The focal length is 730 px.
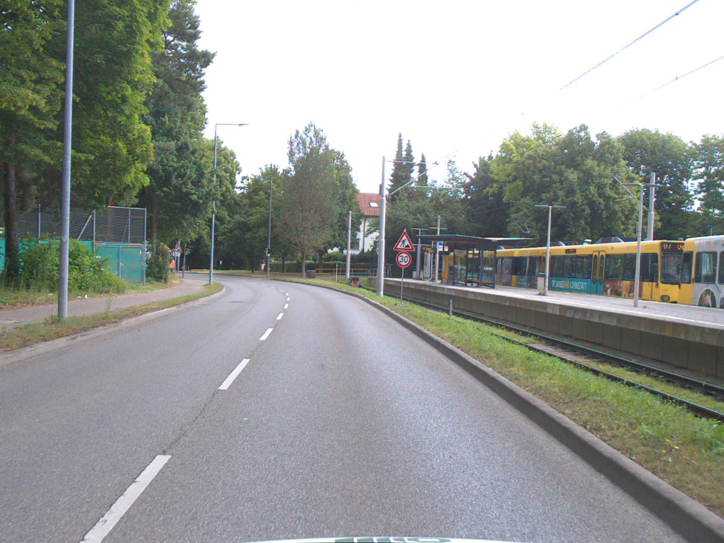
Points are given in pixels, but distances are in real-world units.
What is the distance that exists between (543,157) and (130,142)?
5207cm

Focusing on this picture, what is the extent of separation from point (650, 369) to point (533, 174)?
51699 millimetres

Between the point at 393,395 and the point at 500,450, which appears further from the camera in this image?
the point at 393,395

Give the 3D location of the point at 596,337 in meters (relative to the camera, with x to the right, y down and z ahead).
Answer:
(7.24, 1.95, 22.68)

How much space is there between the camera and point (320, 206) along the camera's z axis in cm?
7041

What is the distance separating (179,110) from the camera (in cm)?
4208

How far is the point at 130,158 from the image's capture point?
21613 millimetres

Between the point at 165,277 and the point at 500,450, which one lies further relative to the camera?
the point at 165,277

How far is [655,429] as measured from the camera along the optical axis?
19.9 ft

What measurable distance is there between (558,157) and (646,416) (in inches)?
2461

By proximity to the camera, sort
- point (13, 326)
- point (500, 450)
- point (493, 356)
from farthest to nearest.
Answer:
point (13, 326)
point (493, 356)
point (500, 450)

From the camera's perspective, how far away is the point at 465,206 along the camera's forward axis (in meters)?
80.0

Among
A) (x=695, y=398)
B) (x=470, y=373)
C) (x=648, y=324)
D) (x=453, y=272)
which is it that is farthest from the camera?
(x=453, y=272)

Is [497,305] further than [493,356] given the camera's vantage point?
Yes

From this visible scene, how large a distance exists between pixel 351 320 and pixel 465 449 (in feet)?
48.2

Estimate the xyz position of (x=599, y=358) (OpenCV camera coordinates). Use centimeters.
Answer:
(570, 199, 1760)

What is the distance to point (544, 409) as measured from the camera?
7266 mm

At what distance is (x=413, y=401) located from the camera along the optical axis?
27.4ft

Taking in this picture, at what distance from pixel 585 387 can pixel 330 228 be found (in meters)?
64.6

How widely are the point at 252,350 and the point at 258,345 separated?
2.71 ft

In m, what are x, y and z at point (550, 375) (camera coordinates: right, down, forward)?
(2.44, 1.28, 9.51)

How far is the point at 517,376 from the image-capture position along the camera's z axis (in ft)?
30.4

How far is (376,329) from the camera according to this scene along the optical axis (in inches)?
714
